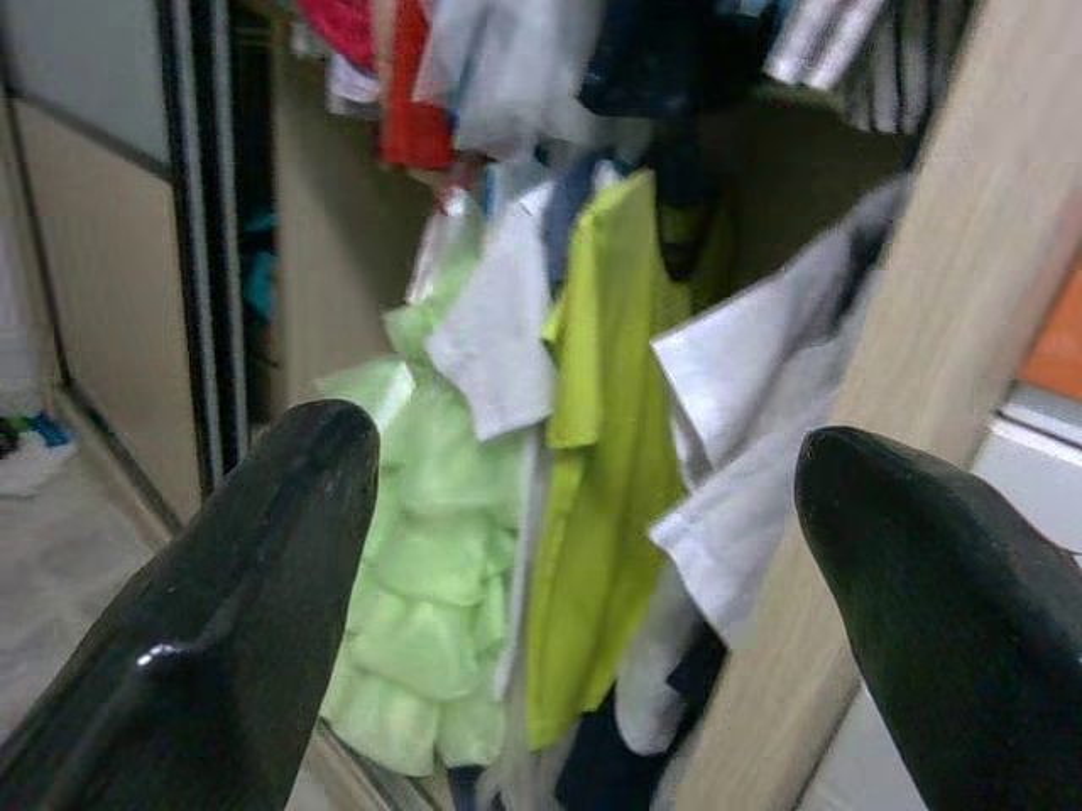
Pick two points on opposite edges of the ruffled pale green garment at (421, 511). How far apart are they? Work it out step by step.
Actual size ≈ 45.6 cm
Opposite edges: (421, 301), (423, 774)
Size in the image = sqrt((423 - 421)^2 + (774 - 301)^2) = 473 px
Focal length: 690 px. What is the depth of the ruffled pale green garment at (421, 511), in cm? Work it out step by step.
Depth = focal length * actual size / size in the image = 690 * 45.6 / 473 = 66.5 cm
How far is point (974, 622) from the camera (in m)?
0.065
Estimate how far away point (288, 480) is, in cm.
7.3
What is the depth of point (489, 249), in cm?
58.1
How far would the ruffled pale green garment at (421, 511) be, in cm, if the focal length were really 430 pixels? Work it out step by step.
Depth = focal length * actual size / size in the image = 430 * 45.6 / 473 = 41.5 cm
